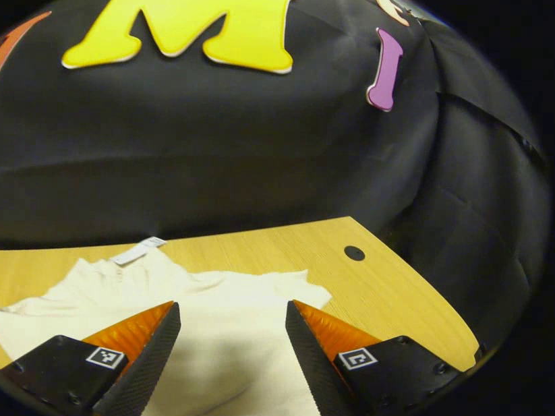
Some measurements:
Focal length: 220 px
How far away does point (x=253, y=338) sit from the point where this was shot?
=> Roughly 21.6 cm.
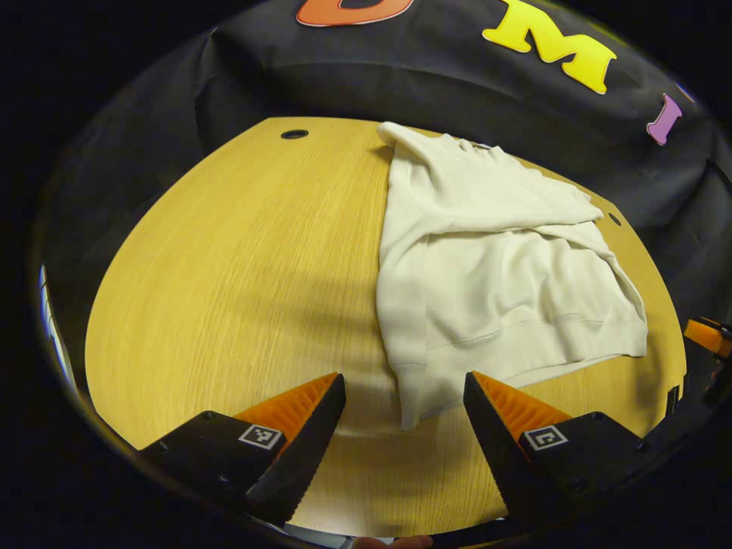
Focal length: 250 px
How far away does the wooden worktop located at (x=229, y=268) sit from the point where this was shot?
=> Roughly 19.7 cm.
